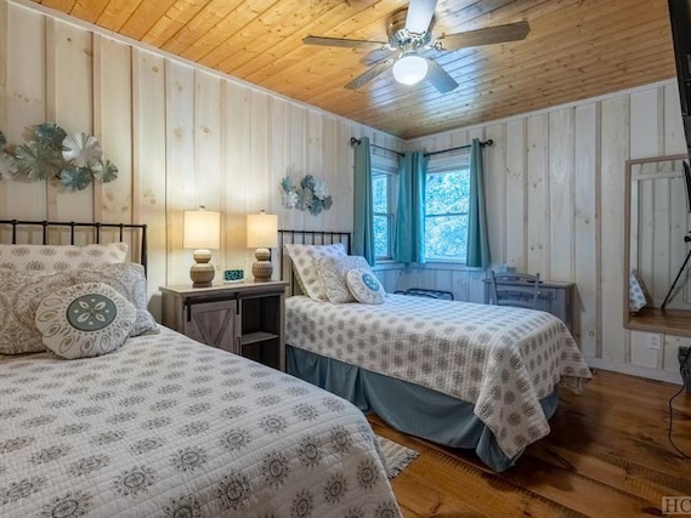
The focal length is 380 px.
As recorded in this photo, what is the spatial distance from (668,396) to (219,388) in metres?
3.33

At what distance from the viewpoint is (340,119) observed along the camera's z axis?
3979 mm

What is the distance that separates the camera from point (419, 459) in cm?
205

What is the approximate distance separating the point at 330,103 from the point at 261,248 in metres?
1.58

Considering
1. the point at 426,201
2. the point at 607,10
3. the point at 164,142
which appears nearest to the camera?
the point at 607,10

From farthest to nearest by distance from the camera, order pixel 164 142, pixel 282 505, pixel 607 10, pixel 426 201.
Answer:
pixel 426 201 > pixel 164 142 > pixel 607 10 > pixel 282 505

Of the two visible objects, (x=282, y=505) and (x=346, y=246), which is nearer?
(x=282, y=505)

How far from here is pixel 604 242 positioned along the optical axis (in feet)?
11.2

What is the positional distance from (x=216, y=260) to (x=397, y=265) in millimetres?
2315

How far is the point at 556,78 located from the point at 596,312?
6.93 feet

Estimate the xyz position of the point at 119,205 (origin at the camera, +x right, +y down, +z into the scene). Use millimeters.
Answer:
(-1502, -355, 2541)

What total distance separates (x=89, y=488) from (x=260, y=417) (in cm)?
38

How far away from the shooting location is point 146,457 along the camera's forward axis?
0.81 metres

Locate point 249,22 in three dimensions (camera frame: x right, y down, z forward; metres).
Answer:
(-0.59, -1.45, 2.32)

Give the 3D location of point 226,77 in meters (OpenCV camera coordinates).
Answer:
(-0.96, -1.47, 3.06)

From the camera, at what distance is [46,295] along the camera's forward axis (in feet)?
5.41

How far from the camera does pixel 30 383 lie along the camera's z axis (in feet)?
4.09

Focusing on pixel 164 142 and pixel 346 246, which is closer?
pixel 164 142

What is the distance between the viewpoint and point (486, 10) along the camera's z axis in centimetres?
214

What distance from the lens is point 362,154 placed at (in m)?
4.04

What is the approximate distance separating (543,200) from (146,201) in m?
3.57

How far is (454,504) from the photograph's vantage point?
1680 mm
